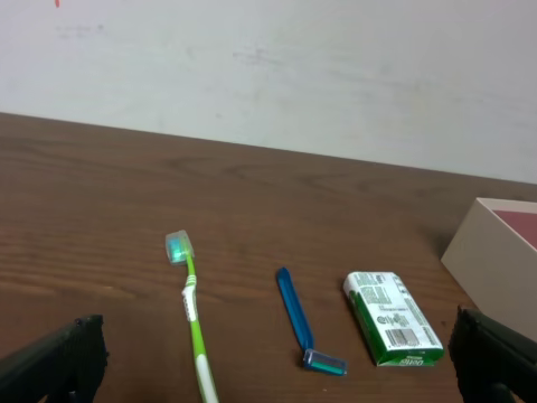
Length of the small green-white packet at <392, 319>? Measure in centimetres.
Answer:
Roughly 8.6 centimetres.
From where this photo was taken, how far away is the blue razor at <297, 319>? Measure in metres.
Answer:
Its depth is about 0.309 metres.
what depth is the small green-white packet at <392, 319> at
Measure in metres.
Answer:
It's 0.303 metres away.
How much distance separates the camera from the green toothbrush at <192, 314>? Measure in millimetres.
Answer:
Looks like 291 millimetres.
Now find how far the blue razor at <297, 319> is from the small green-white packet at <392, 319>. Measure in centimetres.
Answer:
The distance is about 7.9 centimetres.
